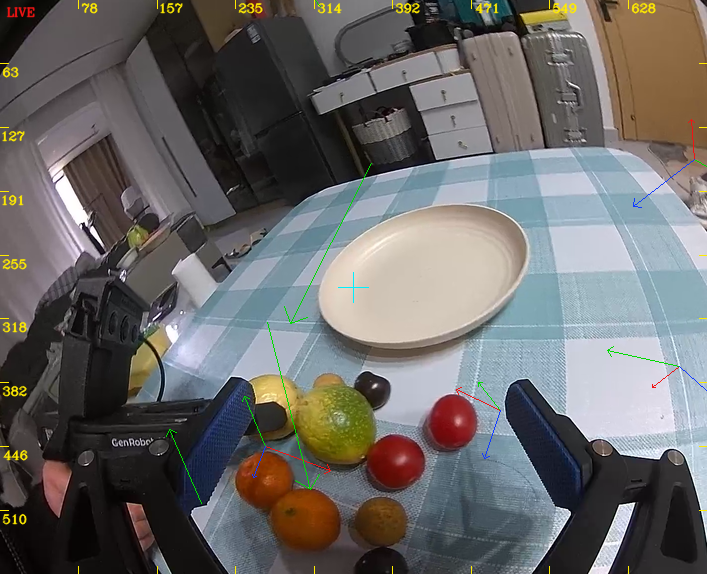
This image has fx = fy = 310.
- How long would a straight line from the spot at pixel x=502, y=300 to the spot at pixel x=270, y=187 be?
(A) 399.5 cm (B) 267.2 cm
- B
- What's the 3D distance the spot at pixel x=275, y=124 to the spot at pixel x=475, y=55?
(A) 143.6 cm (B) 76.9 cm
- A
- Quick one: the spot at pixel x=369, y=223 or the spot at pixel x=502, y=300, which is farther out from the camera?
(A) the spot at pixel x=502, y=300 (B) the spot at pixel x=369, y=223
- B
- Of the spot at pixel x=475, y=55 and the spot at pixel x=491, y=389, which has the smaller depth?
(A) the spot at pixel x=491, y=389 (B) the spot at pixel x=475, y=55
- A
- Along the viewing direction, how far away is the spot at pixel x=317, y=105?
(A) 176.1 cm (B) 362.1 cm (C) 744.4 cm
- A
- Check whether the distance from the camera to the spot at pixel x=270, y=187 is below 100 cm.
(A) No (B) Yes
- A
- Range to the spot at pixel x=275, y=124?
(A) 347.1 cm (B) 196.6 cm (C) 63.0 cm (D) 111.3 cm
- B
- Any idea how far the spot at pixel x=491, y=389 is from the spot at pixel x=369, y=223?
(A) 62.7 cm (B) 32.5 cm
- B
